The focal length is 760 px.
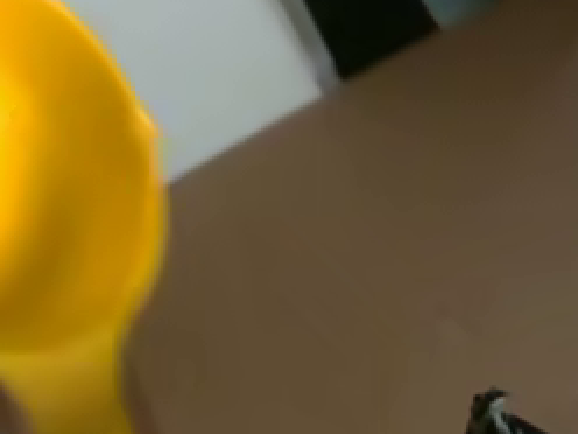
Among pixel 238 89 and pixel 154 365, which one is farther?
pixel 154 365

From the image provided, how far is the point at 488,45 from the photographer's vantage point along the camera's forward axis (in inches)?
35.18

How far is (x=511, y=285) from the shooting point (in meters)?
0.830

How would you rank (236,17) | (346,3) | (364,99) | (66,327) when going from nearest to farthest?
(66,327) < (236,17) < (346,3) < (364,99)

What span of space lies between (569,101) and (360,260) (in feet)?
0.877

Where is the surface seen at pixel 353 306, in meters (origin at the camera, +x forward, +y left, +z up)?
(0.876, -0.065, -0.098)

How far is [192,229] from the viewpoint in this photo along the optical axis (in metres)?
0.957

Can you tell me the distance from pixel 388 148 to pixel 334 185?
2.86 inches

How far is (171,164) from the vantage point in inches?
37.49

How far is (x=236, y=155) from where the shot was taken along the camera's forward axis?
962 millimetres

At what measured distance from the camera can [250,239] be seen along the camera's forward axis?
93.1 centimetres

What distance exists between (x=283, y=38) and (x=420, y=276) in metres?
0.292

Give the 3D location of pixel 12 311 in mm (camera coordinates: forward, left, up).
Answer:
(112, 43, -15)

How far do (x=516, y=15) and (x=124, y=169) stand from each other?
0.839 metres

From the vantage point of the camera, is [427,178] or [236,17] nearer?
[236,17]

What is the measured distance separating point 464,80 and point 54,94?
811 millimetres

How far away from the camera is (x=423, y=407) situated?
832 millimetres

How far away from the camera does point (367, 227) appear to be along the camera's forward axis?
2.913 feet

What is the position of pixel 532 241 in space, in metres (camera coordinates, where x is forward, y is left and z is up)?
(0.833, -0.237, -0.023)

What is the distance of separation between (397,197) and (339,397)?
229mm

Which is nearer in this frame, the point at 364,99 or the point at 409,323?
the point at 409,323

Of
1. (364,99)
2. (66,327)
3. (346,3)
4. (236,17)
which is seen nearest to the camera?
(66,327)

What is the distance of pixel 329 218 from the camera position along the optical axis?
904 millimetres
